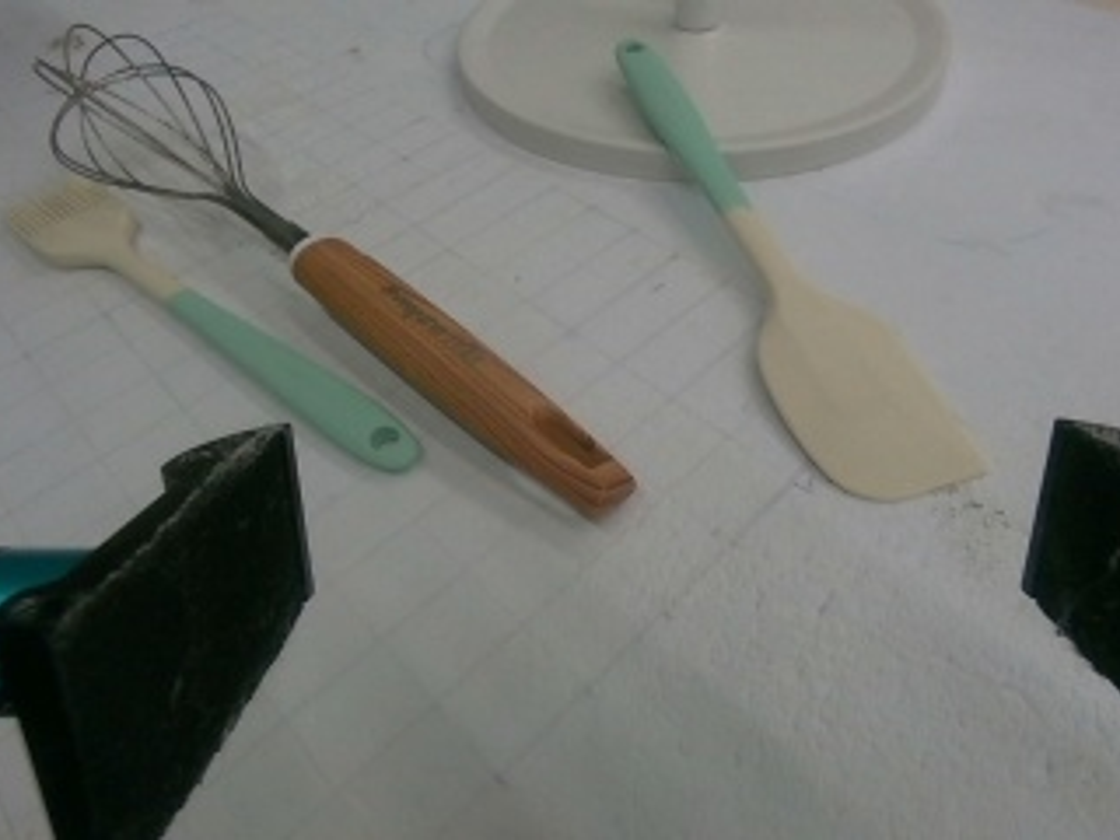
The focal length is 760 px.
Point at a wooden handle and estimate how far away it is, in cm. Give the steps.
Position in the image: (442, 358)
Edge pixels: (436, 405), (483, 349)
Size in the image = √((483 - 436)² + (405 - 349)²) = 73 px
Actual size ≈ 1.9 cm
Distance from the camera = focal length × actual size / size in the image = 760 × 1.9 / 73 = 19.8 cm
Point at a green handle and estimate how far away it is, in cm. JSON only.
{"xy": [334, 407], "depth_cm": 20.3}
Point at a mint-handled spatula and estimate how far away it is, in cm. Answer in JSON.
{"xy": [869, 418], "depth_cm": 19.5}
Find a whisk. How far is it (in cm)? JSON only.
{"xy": [145, 138], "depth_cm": 31.3}
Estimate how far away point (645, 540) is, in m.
0.18
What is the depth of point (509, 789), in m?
0.14
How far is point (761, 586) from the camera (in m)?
0.17
